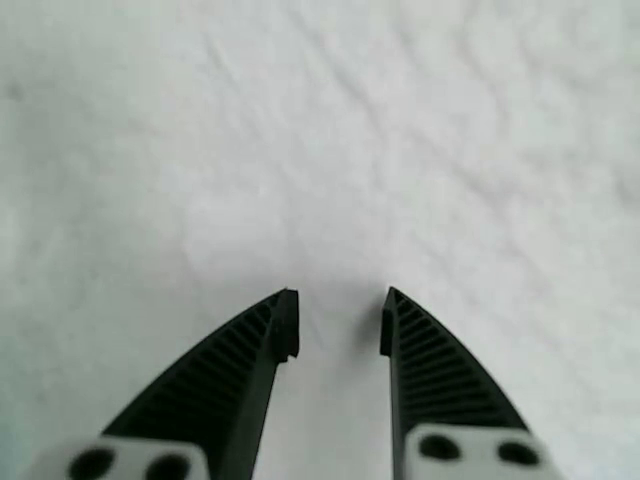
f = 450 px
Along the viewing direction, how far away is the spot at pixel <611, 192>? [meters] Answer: 0.120 meters
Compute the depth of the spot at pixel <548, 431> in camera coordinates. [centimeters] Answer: 12.5 centimeters
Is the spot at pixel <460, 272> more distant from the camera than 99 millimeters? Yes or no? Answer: Yes
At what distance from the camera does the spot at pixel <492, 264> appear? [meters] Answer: 0.125 meters
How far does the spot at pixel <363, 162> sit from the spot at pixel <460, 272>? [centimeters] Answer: 4.1 centimeters
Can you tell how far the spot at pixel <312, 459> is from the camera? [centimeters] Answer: 13.4 centimeters
